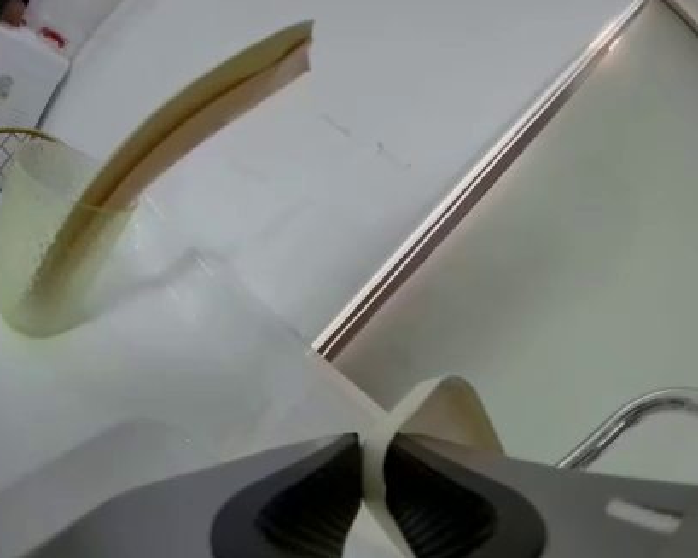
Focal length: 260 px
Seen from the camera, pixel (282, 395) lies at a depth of 20.3 cm.
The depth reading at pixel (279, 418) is 18.2 cm.
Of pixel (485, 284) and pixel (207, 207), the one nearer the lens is pixel (207, 207).
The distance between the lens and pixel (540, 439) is 34.7 cm.
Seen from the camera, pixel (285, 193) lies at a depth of 25.8 cm.
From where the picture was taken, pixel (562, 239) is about 36.1 cm away.
